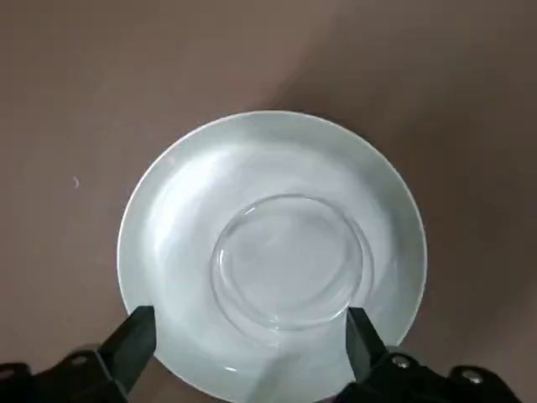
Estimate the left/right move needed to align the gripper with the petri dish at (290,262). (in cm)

2.1 cm right

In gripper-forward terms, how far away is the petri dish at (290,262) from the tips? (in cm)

5.3 cm

